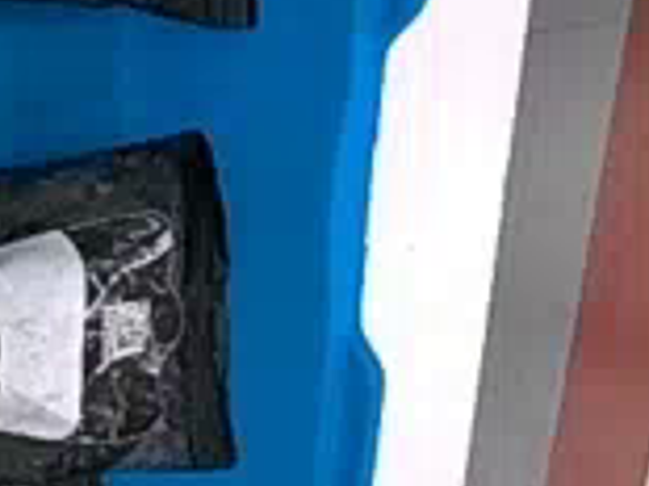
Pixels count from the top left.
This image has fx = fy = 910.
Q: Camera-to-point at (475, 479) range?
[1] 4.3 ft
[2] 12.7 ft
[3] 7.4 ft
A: 3
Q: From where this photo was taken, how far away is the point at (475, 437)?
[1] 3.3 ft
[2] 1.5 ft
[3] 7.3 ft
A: 3
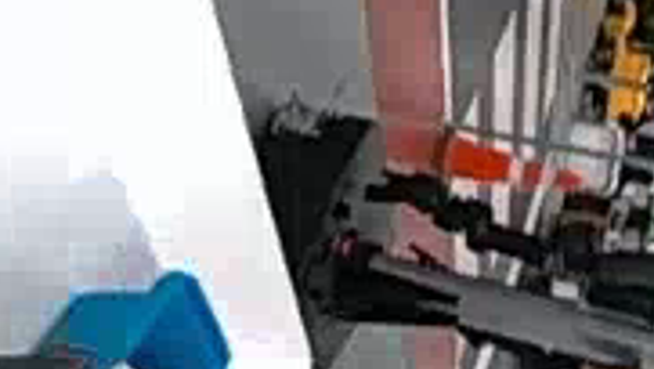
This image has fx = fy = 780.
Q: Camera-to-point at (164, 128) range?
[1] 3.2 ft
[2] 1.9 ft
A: 2
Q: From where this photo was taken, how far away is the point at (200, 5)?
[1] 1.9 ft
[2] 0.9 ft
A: 1
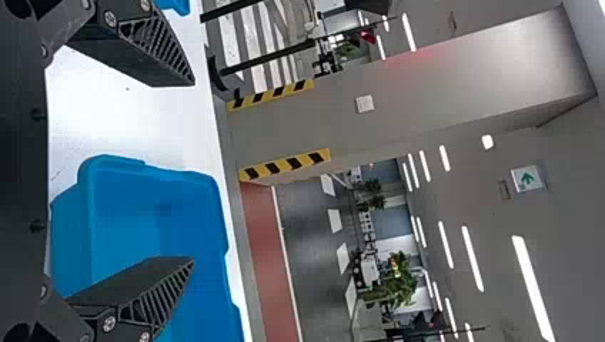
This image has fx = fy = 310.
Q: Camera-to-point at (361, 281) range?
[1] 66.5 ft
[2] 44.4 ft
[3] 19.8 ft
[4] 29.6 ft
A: 4
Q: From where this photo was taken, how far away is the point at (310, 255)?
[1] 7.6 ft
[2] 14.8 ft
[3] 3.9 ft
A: 2
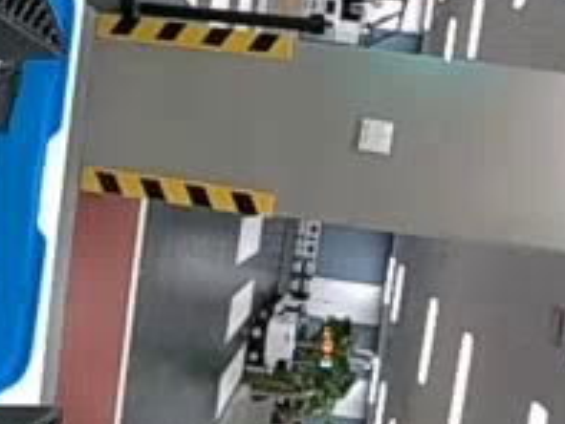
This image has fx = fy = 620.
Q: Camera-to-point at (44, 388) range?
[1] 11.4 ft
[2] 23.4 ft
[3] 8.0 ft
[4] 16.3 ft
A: 3
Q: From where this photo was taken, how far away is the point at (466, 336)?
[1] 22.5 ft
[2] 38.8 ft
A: 1
